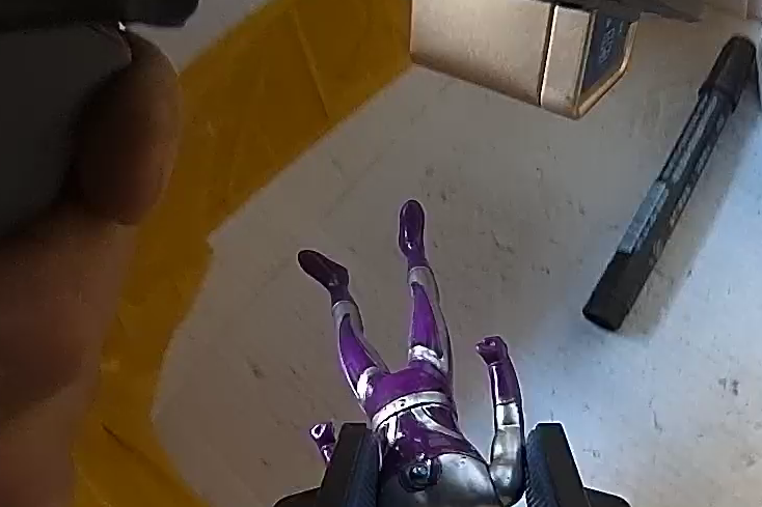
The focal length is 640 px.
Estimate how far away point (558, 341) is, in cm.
21.0
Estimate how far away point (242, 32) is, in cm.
17.5
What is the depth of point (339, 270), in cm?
17.3
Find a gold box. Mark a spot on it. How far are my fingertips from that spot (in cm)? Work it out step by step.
Where the fingertips would meet: pixel (454, 452), depth ≈ 12.9 cm
Gold box: pixel (523, 47), depth ≈ 15.0 cm
Ahead = object depth - fingertip depth = 15.0 - 12.9 = 2.1 cm
Right of the fingertips ≈ 1.7 cm
Down from the fingertips ≈ -9.3 cm
Total distance = sqrt(ahead^2 + right^2 + down^2) = sqrt(2.1^2 + 1.7^2 + (-9.3)^2) = 9.7 cm
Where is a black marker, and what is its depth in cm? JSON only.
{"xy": [669, 187], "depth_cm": 21.0}
